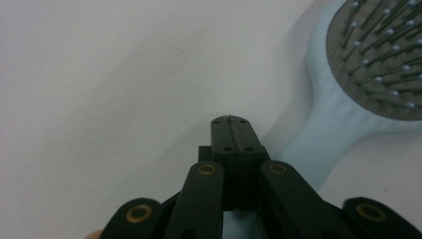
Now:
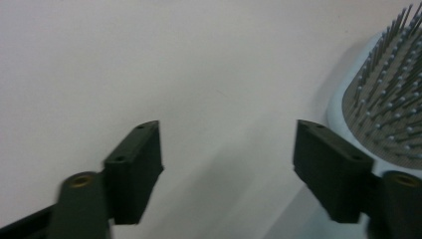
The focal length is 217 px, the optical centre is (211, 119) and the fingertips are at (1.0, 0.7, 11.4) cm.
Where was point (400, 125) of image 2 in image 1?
[395, 63]
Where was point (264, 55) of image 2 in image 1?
out of view
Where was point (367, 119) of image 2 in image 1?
[355, 52]
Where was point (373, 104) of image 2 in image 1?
[369, 31]
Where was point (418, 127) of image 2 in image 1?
[417, 67]
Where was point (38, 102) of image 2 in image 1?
out of view
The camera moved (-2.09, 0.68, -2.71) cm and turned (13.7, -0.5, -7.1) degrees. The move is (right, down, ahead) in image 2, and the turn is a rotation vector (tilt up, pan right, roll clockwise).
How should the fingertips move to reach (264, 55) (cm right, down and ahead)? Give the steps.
Match in image 1: out of view, so can't triangulate
Estimated depth: about 17.8 cm
Right of the camera = (x - centre x) * depth / focal length = (264 - 211) * 17.8 / 217 = 4.3 cm
Down from the camera = (y - centre y) * depth / focal length = (55 - 119) * 17.8 / 217 = -5.2 cm
Offset = (right, down, depth) - fingertips = (4.3, -5.2, 17.8) - (1.0, 0.7, 11.4) = (3.3, -5.9, 6.4) cm
If I closed now, would that point be between the fingertips? no
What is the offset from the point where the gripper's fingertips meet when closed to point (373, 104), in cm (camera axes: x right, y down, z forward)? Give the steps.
Match in image 1: (369, 31)
Lens distortion: small
With the camera's turn undone = (369, 31) rotated by (-13.7, 0.5, 7.1) degrees = (369, 105)
Parallax in x = 369 - 373 = -4 px, too small to triangulate
Estimated depth: about 14.5 cm
Right of the camera: about 11.0 cm
Down from the camera: about -1.1 cm
Offset = (right, down, depth) - fingertips = (11.0, -1.1, 14.5) - (1.0, 0.7, 11.4) = (10.0, -1.8, 3.1) cm
If I closed now, would that point be between the fingertips? no
